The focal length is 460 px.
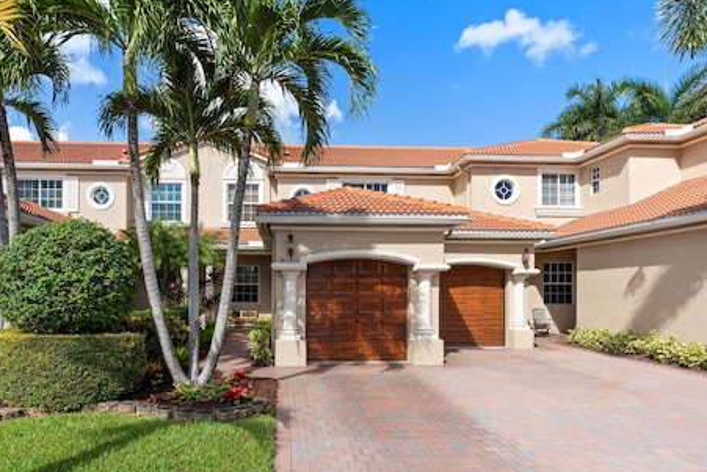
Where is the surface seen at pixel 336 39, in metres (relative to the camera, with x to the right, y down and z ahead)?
(-0.32, -3.13, 7.73)

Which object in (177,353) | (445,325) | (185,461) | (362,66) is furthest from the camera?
(445,325)

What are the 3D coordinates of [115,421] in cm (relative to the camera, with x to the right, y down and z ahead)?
(-350, 271, 623)

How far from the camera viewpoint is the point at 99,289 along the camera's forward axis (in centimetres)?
692

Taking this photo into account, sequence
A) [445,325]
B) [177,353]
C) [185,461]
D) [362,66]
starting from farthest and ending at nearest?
[445,325] > [177,353] > [362,66] > [185,461]

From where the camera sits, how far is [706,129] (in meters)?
17.7

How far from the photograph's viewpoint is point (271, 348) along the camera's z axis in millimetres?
11538

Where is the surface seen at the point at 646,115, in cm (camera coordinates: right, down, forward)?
(1731, -704, 3015)

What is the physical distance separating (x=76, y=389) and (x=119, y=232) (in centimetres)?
1118

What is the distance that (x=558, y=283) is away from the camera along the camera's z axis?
18.7 meters

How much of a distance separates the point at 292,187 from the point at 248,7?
13712mm

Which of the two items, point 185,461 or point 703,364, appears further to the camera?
point 703,364

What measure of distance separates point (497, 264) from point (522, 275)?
864mm

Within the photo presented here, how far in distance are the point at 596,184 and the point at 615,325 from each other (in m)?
7.07

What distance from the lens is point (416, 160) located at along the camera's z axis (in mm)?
23300

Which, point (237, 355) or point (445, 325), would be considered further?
point (445, 325)

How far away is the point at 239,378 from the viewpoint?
27.8ft

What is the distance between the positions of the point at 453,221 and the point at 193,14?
7.45 m

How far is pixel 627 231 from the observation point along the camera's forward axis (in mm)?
14533

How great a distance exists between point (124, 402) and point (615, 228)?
47.0ft

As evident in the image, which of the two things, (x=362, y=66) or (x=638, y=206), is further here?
(x=638, y=206)

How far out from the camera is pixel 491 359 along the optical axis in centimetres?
1284

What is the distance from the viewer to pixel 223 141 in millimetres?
9478
